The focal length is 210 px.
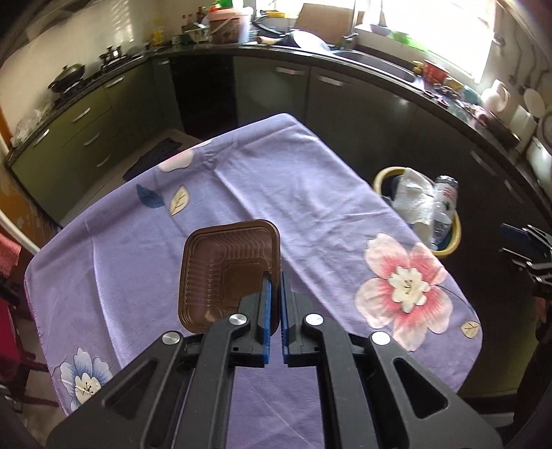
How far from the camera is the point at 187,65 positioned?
0.899 m

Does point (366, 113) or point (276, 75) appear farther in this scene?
point (276, 75)

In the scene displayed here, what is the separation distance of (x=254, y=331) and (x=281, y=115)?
40.8 centimetres

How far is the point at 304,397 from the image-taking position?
16.4 centimetres

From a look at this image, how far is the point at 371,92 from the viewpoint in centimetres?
55.5

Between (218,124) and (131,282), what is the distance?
1194 millimetres

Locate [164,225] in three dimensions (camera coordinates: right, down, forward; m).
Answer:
(-0.155, -0.003, 0.271)

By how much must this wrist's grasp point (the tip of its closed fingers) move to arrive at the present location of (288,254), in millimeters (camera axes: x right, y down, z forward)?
(18, -2, 120)

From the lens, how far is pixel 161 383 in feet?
0.132

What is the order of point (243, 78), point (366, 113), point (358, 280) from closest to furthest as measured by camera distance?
point (358, 280) → point (366, 113) → point (243, 78)

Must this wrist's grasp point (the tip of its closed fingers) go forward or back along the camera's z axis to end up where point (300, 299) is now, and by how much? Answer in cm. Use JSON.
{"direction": "back", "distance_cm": 4.0}

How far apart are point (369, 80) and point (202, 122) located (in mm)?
1102

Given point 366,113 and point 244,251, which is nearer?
point 244,251

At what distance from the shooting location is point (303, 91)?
712 millimetres

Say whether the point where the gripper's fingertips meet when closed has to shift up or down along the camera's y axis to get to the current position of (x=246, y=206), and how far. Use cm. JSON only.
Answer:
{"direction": "up", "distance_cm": 6.2}

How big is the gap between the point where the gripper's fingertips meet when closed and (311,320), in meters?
0.058

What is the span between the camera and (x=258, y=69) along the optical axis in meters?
0.730

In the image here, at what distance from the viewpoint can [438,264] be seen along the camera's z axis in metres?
0.243

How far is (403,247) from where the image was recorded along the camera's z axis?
25.9 cm

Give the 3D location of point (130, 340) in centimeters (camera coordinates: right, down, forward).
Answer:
(-17.0, 13.5, 18.3)

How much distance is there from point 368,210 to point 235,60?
0.923 meters

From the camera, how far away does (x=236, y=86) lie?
0.870 metres

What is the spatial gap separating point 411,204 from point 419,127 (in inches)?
15.60

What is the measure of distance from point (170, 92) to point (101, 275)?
1501mm

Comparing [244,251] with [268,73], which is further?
[268,73]

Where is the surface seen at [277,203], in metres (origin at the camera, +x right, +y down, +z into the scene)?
(0.005, -0.033, 0.294)

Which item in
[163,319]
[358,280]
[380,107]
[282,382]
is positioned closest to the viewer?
[282,382]
